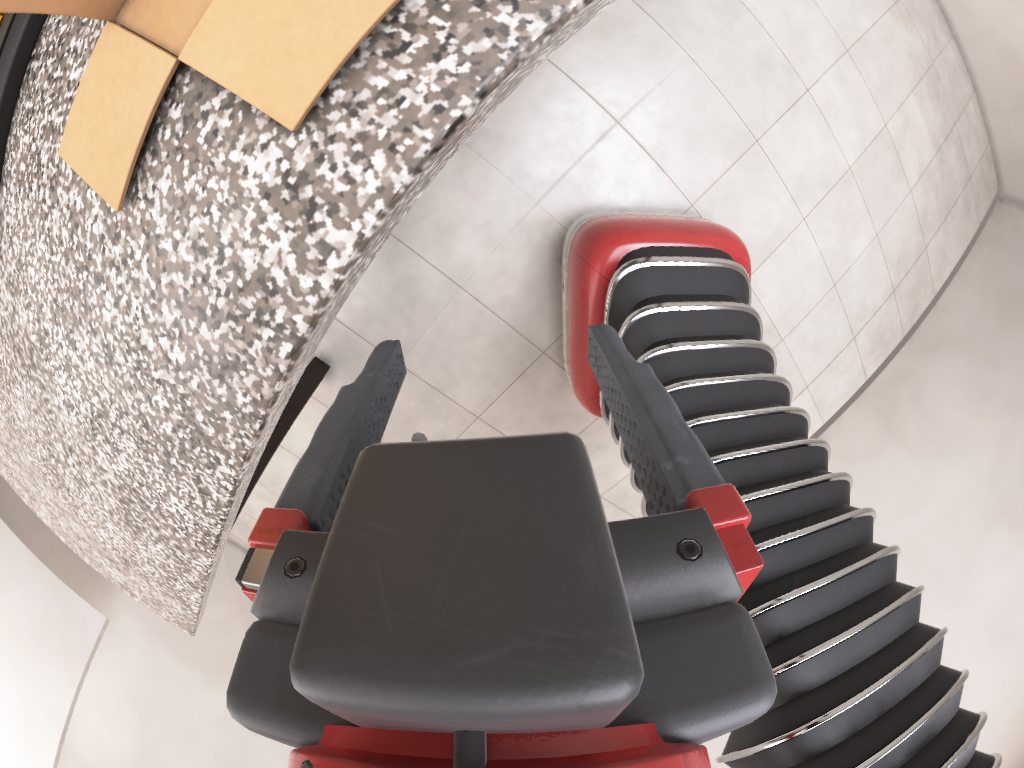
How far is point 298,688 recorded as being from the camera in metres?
0.023

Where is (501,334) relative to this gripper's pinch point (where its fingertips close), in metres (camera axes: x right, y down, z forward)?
(-0.022, -0.123, 0.917)

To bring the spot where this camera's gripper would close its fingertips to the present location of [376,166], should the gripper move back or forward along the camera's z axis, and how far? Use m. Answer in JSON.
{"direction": "back", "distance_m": 0.043}

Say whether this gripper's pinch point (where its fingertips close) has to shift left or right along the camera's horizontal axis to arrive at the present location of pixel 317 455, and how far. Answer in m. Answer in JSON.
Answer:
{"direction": "left", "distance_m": 0.046}

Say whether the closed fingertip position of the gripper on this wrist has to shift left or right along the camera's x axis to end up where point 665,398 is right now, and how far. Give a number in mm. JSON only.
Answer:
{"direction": "right", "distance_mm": 54}

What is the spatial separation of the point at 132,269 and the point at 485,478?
0.229 metres

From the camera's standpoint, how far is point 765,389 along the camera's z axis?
0.594 meters

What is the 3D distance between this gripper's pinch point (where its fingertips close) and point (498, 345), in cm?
93.9

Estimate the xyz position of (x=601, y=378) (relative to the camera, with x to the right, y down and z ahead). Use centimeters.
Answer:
(3.4, -0.2, 14.3)

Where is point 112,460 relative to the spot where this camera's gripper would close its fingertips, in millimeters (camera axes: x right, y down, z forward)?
(-332, 80, 33)

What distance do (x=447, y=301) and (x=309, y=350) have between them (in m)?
0.862

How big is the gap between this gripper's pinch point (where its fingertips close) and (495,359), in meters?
0.959

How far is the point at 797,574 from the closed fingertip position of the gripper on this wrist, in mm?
458

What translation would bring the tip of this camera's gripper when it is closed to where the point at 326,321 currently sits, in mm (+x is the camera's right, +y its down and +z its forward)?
(-89, -17, 17)

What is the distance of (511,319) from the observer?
106.2 centimetres

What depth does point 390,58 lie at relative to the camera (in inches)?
4.03

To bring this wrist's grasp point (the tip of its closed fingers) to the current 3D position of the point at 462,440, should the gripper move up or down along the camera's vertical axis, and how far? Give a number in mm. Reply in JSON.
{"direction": "down", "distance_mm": 23}

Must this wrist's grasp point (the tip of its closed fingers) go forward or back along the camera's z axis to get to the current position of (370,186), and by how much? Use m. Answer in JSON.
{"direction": "back", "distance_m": 0.040}

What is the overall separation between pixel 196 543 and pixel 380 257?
85.2cm

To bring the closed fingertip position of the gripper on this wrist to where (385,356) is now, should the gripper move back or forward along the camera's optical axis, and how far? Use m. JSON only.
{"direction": "back", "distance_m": 0.018}
